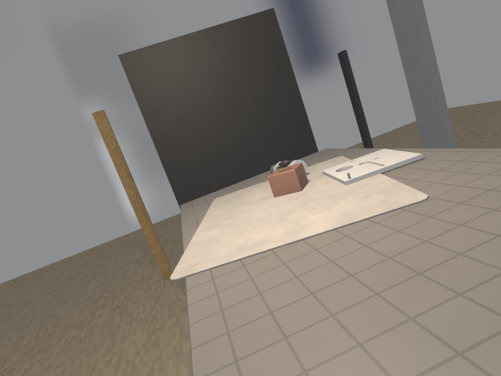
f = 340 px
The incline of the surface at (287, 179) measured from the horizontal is 90 deg.
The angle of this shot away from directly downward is 80 deg.
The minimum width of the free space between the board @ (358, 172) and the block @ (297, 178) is 2 inches.
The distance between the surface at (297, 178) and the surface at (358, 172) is 5 inches.
